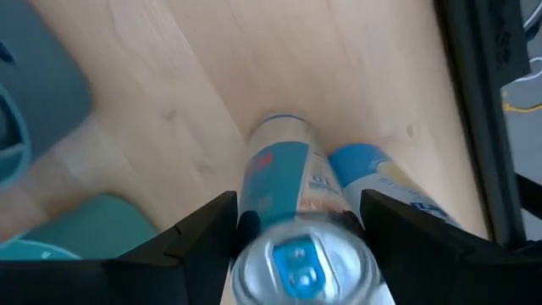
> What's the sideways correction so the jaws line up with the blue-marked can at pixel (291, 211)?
4 millimetres left
